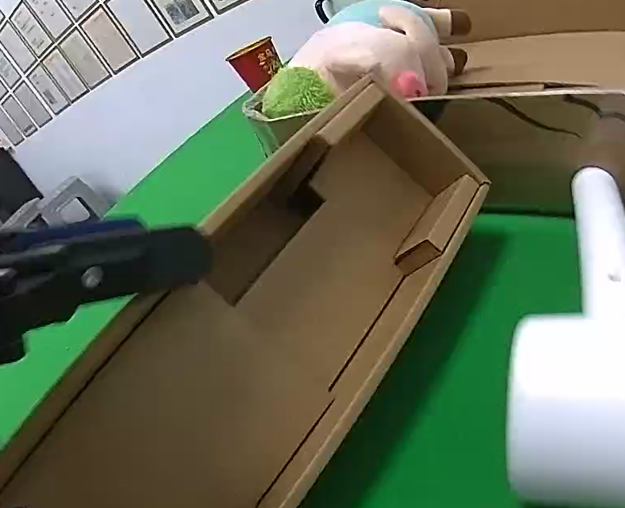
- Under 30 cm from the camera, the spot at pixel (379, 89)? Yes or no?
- yes
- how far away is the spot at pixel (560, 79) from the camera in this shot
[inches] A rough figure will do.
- 13 in or so.
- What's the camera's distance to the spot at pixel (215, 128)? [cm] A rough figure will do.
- Maybe 63 cm.
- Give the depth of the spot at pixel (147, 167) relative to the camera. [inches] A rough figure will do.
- Looks like 90 in.
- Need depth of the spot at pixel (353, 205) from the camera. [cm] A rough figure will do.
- That's 19 cm.
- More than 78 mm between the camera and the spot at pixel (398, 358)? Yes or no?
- yes
